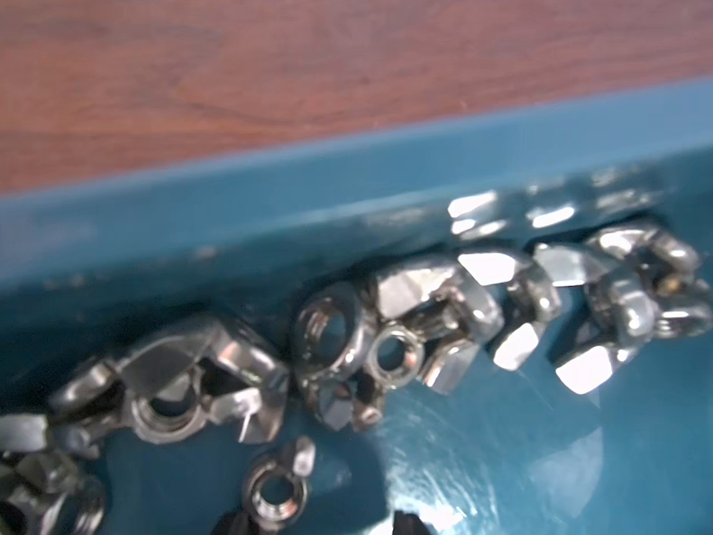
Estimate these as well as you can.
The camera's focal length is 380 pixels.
Query: Distance between end-effector fingertips and the dark teal storage box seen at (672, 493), in inches?
Result: 4.3 inches
